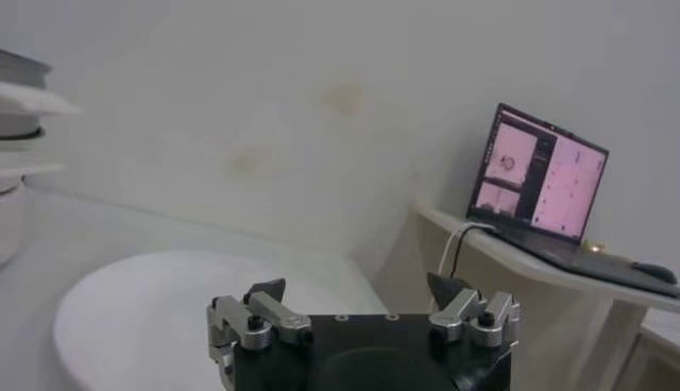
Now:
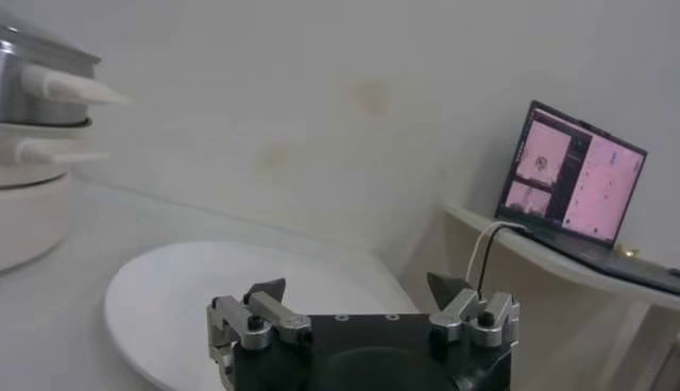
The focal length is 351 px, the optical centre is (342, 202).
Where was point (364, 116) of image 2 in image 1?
[335, 120]
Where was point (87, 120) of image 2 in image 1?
[39, 131]
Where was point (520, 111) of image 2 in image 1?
[488, 113]
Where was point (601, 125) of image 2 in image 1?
[566, 127]
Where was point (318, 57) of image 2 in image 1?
[287, 62]
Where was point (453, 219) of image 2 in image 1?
[426, 220]
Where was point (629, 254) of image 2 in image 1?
[595, 249]
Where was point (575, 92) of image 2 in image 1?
[540, 95]
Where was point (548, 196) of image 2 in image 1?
[517, 195]
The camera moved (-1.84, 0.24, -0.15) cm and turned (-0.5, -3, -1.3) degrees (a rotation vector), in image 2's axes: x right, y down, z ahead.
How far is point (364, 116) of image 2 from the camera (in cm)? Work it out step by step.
Match in image 1: (335, 120)
Lens distortion: small
With the camera's turn undone = (335, 120) rotated by (0.5, 3, 1.3) degrees = (355, 117)
Parallax in x = 355 - 364 = -9 px, too small to triangulate
Depth by eye ~ 72.3 cm
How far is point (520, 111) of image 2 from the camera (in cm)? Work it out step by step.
Match in image 1: (488, 113)
Lens distortion: small
With the camera's turn undone = (488, 113) rotated by (0.5, 3, 1.3) degrees = (513, 111)
Parallax in x = 513 - 520 = -7 px, too small to triangulate
Depth by eye ~ 78.8 cm
